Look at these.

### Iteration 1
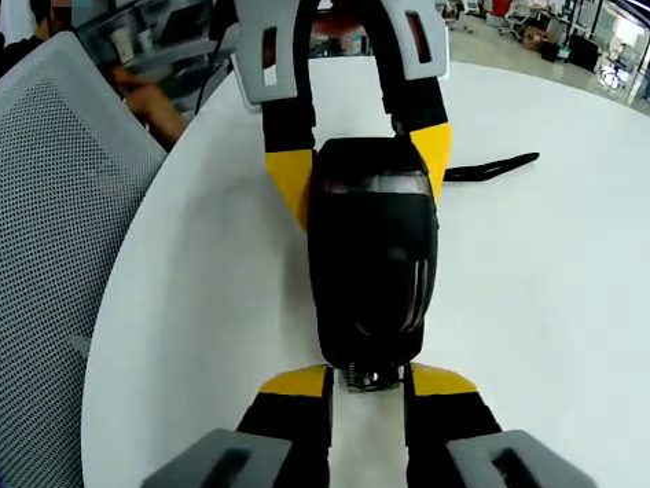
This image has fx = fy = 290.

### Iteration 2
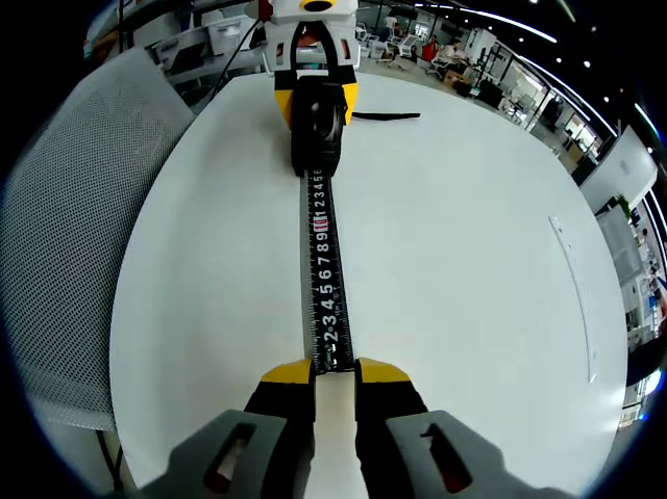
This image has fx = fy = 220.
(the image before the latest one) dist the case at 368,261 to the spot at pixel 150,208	0.211 meters
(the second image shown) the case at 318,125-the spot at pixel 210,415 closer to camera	the spot at pixel 210,415
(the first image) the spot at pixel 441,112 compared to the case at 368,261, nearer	the case at 368,261
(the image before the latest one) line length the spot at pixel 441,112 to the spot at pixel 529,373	0.142 meters
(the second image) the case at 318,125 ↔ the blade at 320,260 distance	0.107 meters
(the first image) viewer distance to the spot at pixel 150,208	0.216 meters
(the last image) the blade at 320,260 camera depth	0.149 meters
